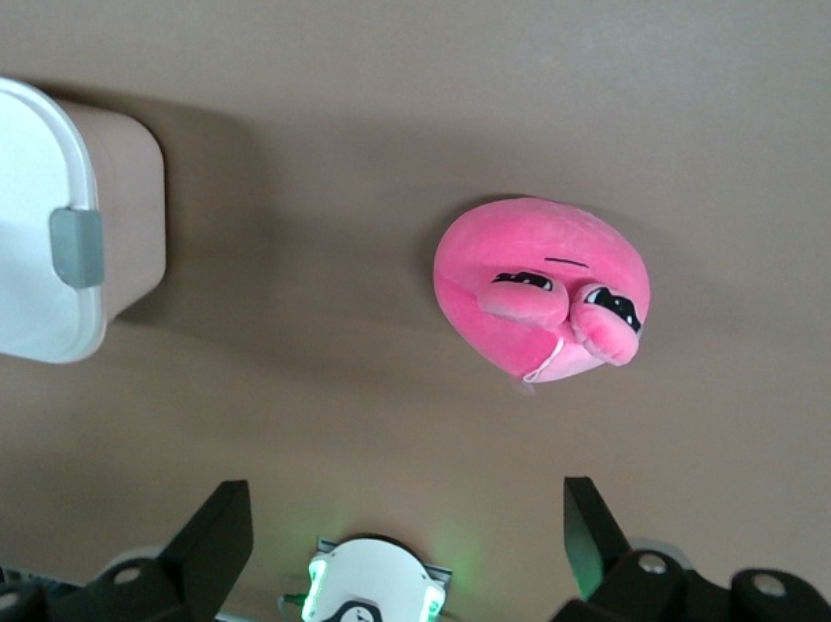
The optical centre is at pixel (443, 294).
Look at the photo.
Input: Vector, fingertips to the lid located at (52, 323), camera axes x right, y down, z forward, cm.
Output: [-32.6, -3.5, 29.1]
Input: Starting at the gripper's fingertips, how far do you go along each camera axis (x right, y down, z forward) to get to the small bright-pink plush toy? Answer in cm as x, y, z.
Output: [7.8, -6.5, 19.8]
